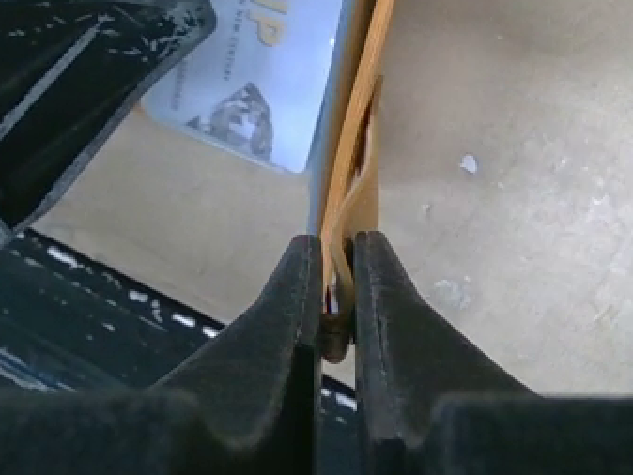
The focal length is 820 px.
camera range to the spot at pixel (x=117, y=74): 202 mm
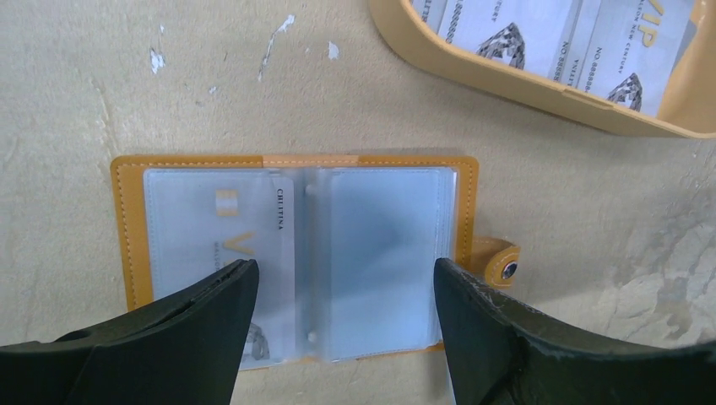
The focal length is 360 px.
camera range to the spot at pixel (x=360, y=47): 159 mm
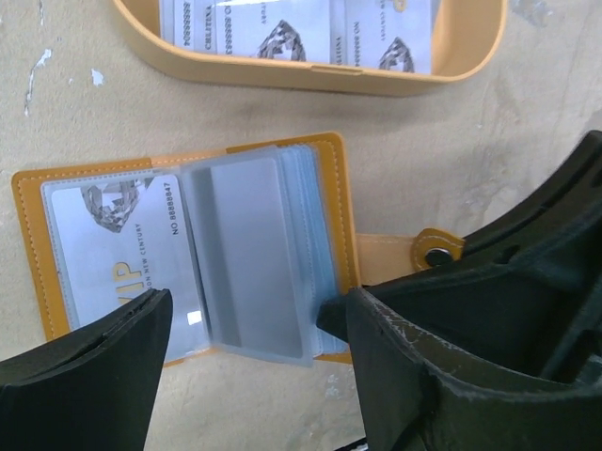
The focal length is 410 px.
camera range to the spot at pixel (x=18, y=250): 170 mm
